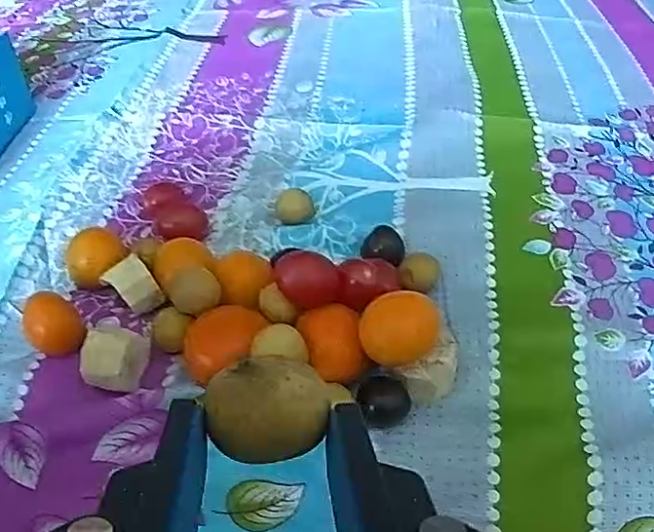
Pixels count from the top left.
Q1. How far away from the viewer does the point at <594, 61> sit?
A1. About 52.2 cm.

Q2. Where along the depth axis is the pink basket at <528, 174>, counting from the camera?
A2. I can't spot any pink basket.

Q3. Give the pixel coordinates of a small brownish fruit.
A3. <269, 406>

